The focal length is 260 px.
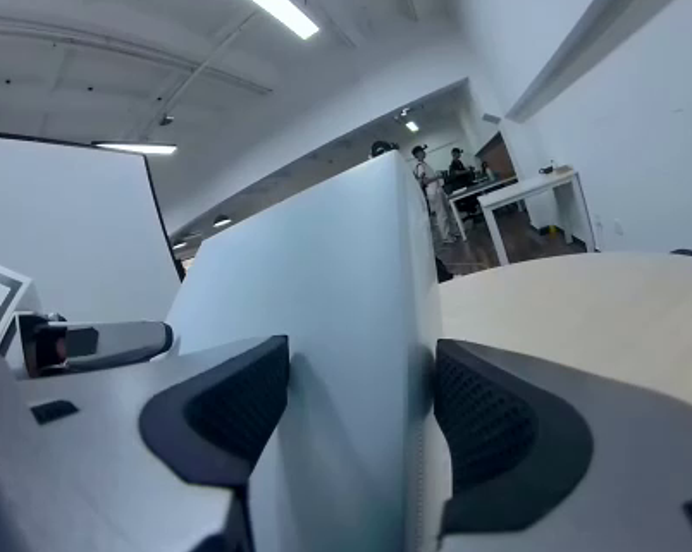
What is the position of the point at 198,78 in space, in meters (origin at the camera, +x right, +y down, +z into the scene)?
(-2.043, -2.538, 2.594)

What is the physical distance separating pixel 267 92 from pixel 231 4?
1814 millimetres

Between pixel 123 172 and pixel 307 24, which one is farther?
pixel 307 24

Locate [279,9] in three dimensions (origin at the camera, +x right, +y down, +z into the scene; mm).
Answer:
(-572, -2077, 1375)

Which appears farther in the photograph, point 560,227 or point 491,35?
point 560,227

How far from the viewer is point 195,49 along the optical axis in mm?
2006

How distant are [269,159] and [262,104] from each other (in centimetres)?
94.7

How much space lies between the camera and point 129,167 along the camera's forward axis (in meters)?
0.967

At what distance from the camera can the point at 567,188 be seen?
5.623 feet

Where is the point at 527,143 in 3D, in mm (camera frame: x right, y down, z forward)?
(2035, -1387, 2261)

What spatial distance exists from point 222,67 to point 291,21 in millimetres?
1543

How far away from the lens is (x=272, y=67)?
9.503 ft

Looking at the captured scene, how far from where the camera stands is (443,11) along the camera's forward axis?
2.057 metres

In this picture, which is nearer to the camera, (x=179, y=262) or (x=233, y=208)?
(x=179, y=262)

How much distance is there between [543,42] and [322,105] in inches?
117.57

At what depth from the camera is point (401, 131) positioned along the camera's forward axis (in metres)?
4.674

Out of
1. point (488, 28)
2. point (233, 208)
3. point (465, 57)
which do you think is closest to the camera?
point (488, 28)

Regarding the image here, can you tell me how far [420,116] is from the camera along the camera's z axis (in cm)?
438.2

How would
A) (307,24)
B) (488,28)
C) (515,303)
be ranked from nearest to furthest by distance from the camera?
(515,303) → (488,28) → (307,24)

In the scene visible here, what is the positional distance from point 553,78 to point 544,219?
1.789m

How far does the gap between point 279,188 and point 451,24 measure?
13.756ft

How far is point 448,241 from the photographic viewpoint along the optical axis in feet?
13.348

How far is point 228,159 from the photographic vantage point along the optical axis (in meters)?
4.185
